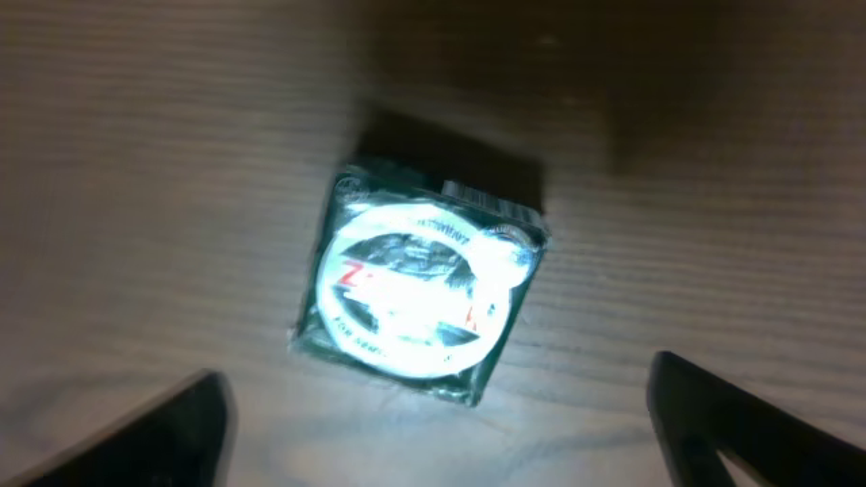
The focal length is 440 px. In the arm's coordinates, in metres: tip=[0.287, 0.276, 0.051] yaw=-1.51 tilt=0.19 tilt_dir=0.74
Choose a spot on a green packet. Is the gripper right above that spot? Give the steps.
Green packet: at (430, 248)
Spot straight below the gripper: (442, 335)
Gap right in the picture ≈ -0.003 m
Gap up in the picture ≈ 0.025 m
Picture right, in the arm's axes = (cos(yaw), sin(yaw)) = (cos(-1.51), sin(-1.51)) = (0.061, -0.998)
Picture up, in the arm's axes = (-sin(yaw), cos(yaw)) = (0.998, 0.061)
Move = gap right × picture right + gap up × picture up = -0.003 × (0.061, -0.998) + 0.025 × (0.998, 0.061) = (0.025, 0.005) m
New position = tip + move = (0.287, 0.276) + (0.025, 0.005) = (0.312, 0.281) m
Distance to move = √(0.025² + 0.005²) = 0.025 m
Lined up (within 0.02 m)? 0.025 ≥ 0.02, so no
